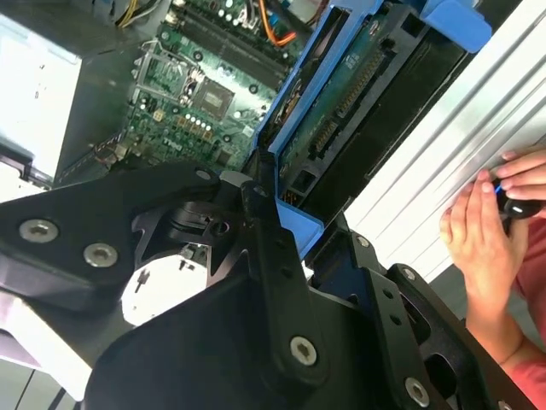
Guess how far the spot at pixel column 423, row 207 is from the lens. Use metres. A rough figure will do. 0.50 metres
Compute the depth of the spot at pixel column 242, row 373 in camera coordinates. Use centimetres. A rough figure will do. 6 centimetres
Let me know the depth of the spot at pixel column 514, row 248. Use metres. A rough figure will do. 0.47 metres
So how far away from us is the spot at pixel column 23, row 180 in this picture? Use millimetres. 329 millimetres
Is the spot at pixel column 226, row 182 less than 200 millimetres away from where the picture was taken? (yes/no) Yes
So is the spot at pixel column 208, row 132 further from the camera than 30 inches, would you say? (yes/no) No
